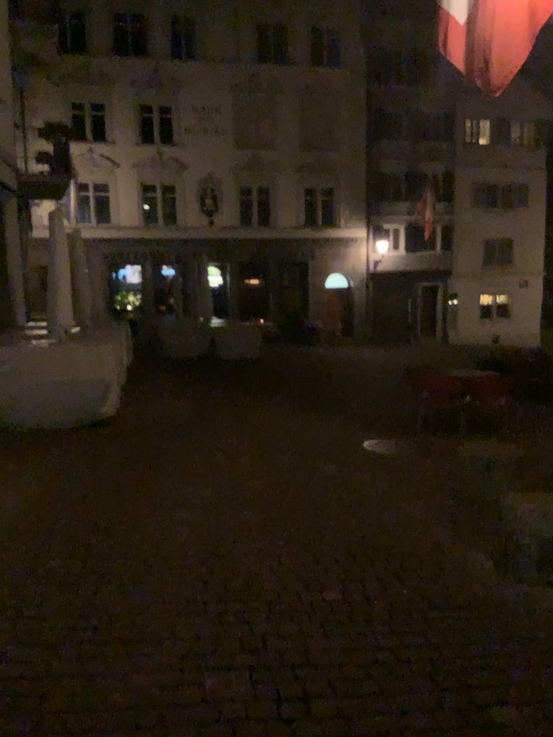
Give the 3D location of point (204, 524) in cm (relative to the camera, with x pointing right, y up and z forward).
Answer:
(-46, -107, 405)

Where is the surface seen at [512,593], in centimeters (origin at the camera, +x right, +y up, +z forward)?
(122, -119, 317)

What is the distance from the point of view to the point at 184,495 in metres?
4.61

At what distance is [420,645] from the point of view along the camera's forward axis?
2.70 m

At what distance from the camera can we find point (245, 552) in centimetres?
362

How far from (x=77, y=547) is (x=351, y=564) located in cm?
159

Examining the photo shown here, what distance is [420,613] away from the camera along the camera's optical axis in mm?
2979

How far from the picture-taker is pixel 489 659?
8.54 ft

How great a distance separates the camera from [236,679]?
2410 millimetres

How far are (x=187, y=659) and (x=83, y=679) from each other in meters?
0.41

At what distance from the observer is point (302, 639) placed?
2.71 meters

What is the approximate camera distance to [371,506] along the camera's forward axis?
4.53 meters

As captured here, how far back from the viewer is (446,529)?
13.5ft

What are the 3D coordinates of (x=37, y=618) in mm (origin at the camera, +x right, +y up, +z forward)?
(-1082, -1177, 2814)
